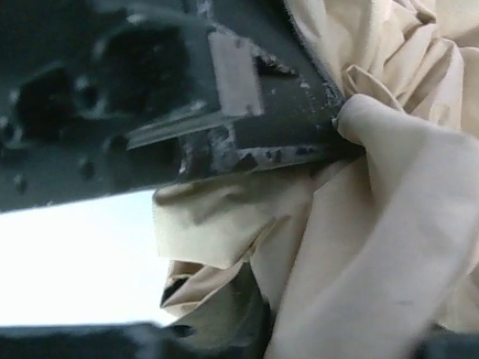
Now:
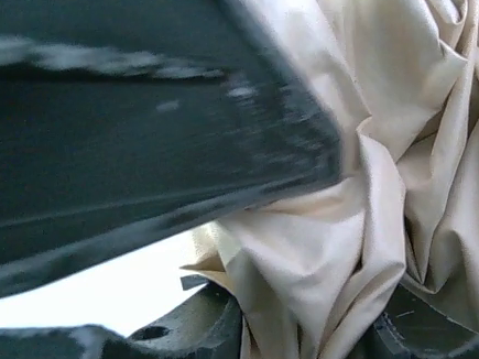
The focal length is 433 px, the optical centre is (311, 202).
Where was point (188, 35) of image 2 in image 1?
moved
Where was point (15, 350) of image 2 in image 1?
on the gripper
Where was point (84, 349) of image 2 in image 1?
on the gripper
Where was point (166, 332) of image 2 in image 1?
on the gripper
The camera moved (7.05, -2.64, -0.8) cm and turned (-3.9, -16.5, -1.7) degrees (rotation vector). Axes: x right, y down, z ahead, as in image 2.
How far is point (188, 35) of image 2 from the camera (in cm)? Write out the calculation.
Match in image 1: it moved, so can't triangulate
Depth by eye ≈ 6.5 cm
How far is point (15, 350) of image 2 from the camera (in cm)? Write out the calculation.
Match in image 1: it moves with the camera, so can't triangulate
Depth by eye ≈ 3.4 cm
